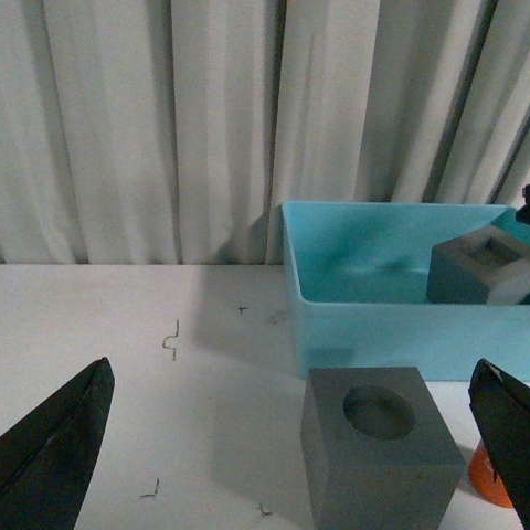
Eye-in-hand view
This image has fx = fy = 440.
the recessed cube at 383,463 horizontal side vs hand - right
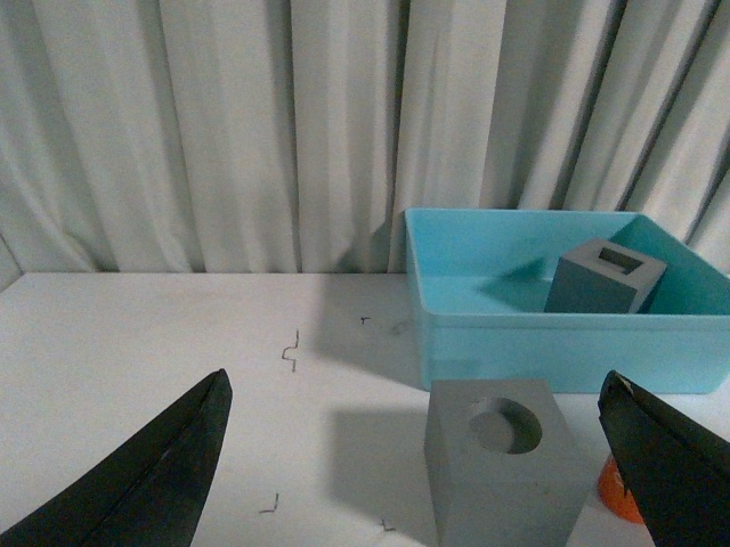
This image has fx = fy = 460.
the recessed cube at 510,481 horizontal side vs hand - right
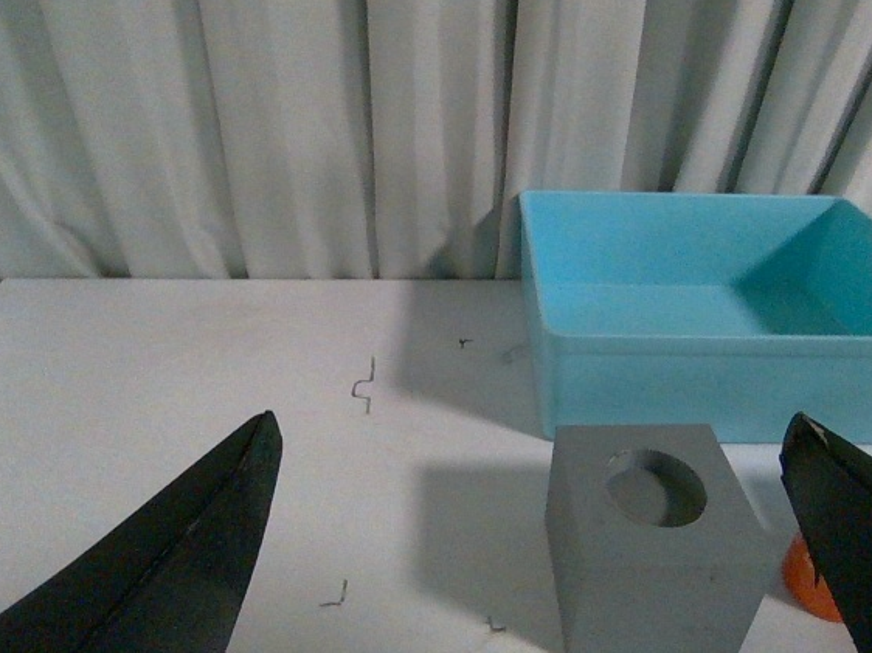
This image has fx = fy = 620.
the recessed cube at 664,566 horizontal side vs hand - right
